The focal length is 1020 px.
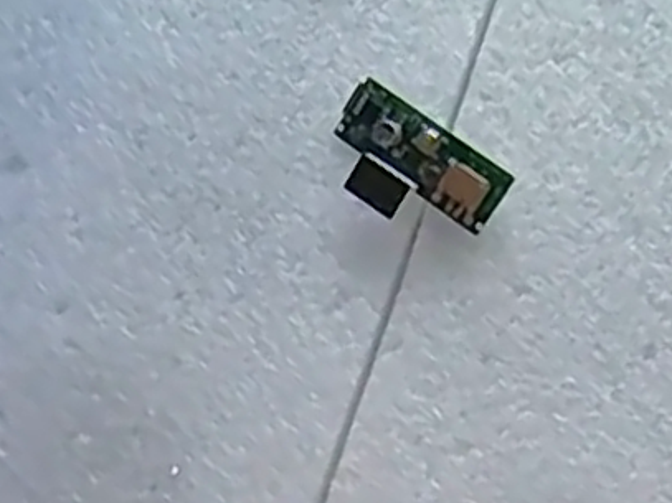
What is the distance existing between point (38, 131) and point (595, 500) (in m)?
0.14

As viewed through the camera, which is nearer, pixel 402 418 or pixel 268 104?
pixel 402 418

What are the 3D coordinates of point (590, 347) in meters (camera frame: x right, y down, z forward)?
(0.049, 0.019, 0.196)

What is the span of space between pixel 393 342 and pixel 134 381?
51 millimetres

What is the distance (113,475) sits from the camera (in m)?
0.20

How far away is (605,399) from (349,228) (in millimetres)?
61

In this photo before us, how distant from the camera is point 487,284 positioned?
202 millimetres

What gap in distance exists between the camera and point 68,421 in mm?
202

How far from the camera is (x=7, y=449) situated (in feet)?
0.66

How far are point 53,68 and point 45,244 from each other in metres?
0.04

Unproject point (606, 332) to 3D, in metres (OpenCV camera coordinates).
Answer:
(0.053, 0.016, 0.197)

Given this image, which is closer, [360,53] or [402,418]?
[402,418]

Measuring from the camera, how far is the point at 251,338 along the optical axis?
0.20m

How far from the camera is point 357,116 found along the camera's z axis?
0.21 metres

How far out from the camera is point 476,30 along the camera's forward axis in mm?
220

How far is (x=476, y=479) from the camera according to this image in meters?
0.19

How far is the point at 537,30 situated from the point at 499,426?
0.09 meters

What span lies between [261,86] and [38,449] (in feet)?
0.29

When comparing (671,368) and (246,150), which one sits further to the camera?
(246,150)

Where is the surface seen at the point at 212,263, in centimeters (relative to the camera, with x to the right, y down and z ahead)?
(-2.5, 0.2, 21.0)

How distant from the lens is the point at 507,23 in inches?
8.66
